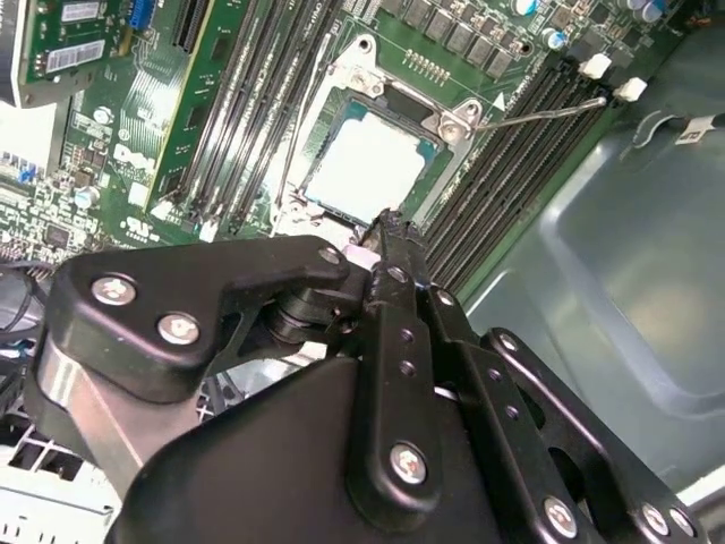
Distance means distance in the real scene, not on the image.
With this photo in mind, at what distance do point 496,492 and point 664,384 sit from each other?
0.102 m

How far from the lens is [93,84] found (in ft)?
0.651

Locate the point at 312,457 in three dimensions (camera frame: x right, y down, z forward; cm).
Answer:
(-0.7, 2.7, 6.4)

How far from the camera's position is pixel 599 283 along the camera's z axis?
0.184 m

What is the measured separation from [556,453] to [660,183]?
0.437 feet

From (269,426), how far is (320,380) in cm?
1.5

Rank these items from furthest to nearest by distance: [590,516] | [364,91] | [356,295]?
[364,91], [356,295], [590,516]

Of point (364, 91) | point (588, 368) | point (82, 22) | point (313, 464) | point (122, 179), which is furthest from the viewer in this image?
point (122, 179)

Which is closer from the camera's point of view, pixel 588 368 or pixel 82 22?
pixel 82 22

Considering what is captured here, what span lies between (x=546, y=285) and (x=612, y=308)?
41 millimetres

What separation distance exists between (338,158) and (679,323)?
14.9 centimetres

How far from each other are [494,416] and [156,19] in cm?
19.9

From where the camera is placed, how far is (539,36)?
18.9 cm

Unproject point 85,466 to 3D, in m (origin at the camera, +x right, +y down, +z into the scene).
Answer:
(-0.153, 0.110, 0.248)

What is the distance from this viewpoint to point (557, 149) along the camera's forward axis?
0.215 metres

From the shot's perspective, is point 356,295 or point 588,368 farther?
point 588,368

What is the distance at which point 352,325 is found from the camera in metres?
0.115

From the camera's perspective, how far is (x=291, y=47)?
0.623 ft

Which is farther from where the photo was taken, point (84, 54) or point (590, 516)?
point (84, 54)

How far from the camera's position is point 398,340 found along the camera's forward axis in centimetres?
8.9

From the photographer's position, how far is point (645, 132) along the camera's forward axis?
191 millimetres

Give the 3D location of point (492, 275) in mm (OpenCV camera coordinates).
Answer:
(74, 3, 253)

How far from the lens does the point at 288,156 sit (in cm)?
21.6
